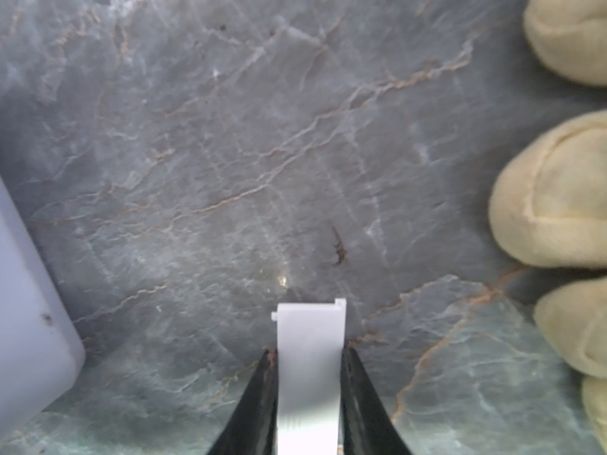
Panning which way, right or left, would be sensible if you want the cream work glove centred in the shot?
right
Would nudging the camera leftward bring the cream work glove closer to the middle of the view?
no
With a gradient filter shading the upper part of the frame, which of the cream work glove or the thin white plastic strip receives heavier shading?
the cream work glove
